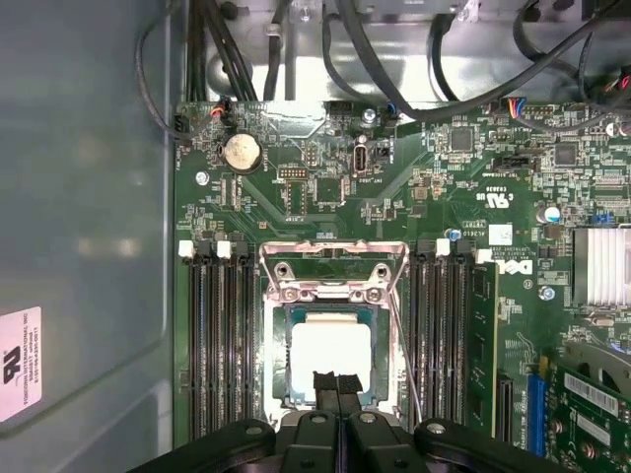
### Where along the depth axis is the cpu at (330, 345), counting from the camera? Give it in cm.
Approximately 22 cm

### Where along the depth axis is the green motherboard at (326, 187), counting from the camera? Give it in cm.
Approximately 22 cm

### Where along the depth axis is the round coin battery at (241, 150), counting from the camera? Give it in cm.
Approximately 22 cm

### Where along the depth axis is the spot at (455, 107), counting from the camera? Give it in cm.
Approximately 21 cm

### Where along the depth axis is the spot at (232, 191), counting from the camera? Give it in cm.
Approximately 22 cm

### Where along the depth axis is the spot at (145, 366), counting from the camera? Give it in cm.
Approximately 20 cm

